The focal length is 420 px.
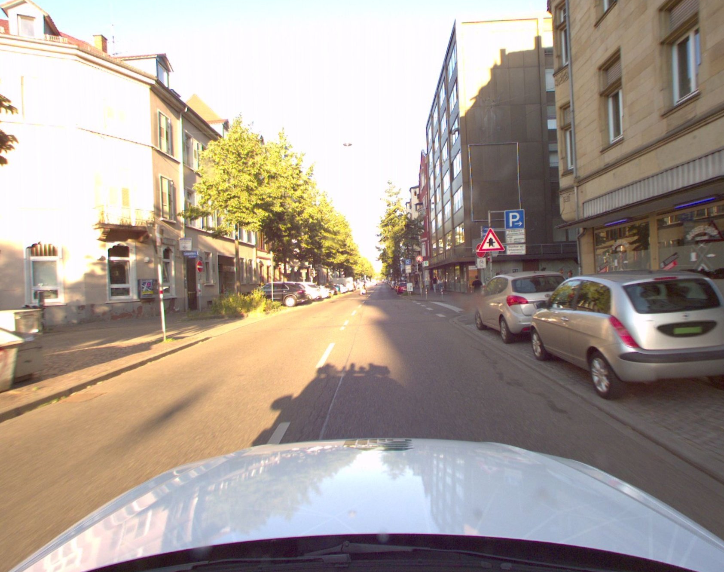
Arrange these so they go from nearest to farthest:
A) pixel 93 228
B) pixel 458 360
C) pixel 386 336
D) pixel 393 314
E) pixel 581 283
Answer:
pixel 581 283 → pixel 458 360 → pixel 386 336 → pixel 393 314 → pixel 93 228

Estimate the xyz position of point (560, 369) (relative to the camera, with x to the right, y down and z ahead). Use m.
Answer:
(3.21, 1.33, 6.67)

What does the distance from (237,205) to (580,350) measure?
19.2m

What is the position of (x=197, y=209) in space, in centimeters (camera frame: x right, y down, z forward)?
(-936, -434, 2399)

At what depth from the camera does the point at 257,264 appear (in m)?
42.9

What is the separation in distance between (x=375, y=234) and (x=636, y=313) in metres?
43.2

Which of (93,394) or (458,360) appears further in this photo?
(458,360)

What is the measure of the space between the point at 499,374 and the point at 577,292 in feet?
5.58

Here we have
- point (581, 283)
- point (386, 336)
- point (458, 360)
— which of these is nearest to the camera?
point (581, 283)

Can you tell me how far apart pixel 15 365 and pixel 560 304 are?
27.7ft

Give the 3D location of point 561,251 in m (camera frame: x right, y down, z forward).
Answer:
(16.52, -2.83, 33.92)

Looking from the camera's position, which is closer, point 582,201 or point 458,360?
point 458,360

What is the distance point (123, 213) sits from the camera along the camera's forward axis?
871 inches

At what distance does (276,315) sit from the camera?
2121 centimetres

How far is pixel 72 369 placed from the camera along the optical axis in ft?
25.3

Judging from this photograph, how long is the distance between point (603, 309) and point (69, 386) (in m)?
7.72

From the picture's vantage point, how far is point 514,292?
30.5ft

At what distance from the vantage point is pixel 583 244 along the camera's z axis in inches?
562

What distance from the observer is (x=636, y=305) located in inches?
188

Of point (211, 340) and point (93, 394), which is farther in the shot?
point (211, 340)

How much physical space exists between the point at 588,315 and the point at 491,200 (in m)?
30.8

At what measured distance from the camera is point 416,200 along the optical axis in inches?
2859

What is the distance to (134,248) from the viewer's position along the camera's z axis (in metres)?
22.7
